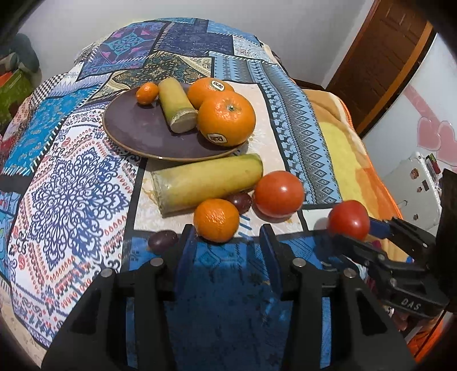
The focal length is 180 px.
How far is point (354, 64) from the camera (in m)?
1.217
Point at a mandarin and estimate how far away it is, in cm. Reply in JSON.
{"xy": [216, 220], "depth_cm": 12.8}
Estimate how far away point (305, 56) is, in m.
1.366
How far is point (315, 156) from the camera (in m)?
0.233
